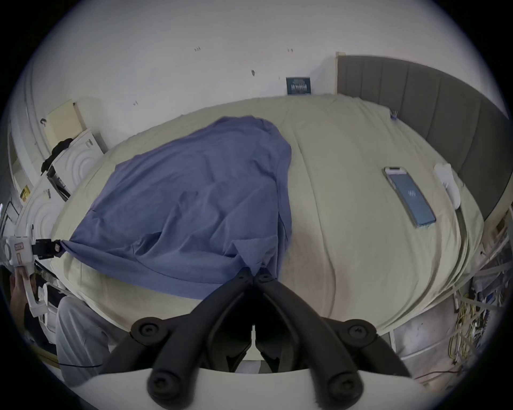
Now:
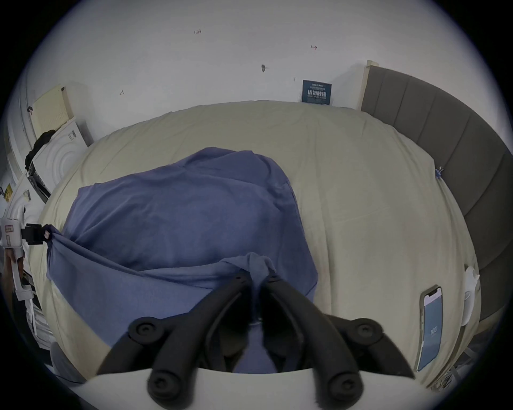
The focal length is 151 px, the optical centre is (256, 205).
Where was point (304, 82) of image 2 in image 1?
[287, 79]
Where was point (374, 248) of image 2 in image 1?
[329, 144]
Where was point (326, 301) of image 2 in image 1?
[300, 161]
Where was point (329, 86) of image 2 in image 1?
[308, 79]
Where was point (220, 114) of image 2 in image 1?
[225, 109]
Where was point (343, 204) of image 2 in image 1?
[307, 130]
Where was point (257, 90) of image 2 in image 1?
[251, 90]
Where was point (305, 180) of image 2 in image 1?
[283, 125]
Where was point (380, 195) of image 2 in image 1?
[334, 127]
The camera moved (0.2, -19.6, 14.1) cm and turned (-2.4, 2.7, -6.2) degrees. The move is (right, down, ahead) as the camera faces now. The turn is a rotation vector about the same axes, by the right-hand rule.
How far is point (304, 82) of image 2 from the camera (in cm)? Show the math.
In image 1: (287, 79)
Lens distortion: too large to triangulate
Estimated depth ≈ 64.4 cm
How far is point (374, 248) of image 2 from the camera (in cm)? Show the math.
In image 1: (329, 144)
Lens distortion: too large to triangulate
Estimated depth ≈ 16.7 cm
